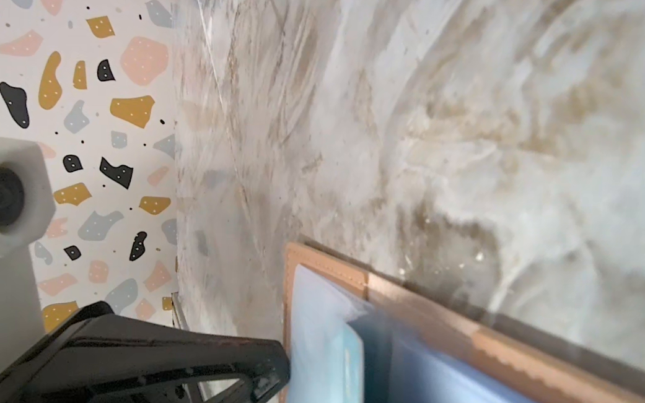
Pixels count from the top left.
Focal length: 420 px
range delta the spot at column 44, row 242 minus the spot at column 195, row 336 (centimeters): 43.4
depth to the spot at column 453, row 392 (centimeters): 7.7
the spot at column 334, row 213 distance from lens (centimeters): 13.6
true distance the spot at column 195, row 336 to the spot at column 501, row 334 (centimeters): 12.2
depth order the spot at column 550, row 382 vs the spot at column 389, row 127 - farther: spot at column 389, row 127
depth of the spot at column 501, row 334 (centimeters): 7.2
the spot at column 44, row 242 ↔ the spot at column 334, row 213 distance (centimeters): 59.3
